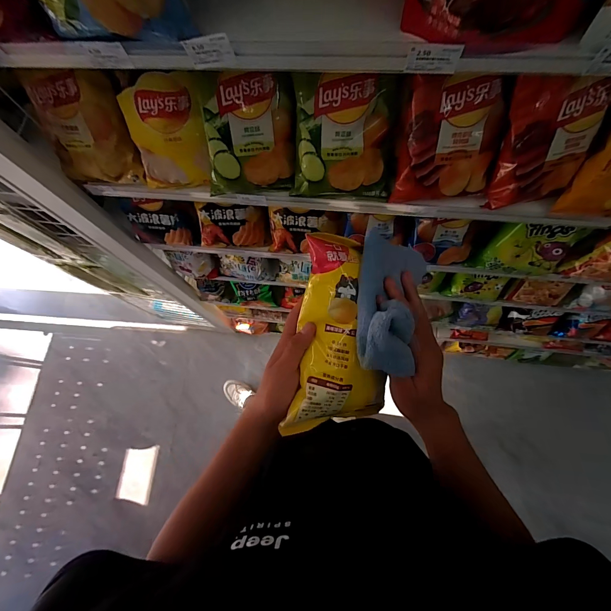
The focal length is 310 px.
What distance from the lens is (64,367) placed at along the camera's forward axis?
163.2cm

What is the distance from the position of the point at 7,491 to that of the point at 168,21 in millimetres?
2059

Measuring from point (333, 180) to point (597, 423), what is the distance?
1.66 meters

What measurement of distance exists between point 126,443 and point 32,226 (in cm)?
123.6

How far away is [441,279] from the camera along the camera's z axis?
837 millimetres

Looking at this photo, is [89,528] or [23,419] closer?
[89,528]

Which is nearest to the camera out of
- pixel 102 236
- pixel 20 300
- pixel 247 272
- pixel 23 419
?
pixel 102 236

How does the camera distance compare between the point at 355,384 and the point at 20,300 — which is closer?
the point at 355,384

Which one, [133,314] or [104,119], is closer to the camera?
[104,119]

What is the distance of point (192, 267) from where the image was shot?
89.1 cm

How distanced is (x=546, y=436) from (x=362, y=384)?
1527 millimetres

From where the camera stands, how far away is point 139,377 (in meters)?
1.58

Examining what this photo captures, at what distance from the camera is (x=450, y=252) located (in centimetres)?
66.4

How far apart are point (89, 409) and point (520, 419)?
2.08 m

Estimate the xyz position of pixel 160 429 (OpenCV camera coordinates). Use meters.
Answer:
(-0.706, 0.605, 1.515)

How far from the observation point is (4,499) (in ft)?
4.76

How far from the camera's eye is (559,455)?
137.8 cm

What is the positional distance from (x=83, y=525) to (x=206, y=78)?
6.003ft

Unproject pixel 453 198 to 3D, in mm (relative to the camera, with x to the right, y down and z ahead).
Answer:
(239, -173, 500)

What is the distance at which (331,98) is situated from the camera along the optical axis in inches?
16.66

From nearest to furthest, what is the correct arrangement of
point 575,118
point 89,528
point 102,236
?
1. point 575,118
2. point 102,236
3. point 89,528

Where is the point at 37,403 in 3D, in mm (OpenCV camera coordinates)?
(-1365, 498, 1585)

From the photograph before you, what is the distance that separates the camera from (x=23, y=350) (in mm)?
1703
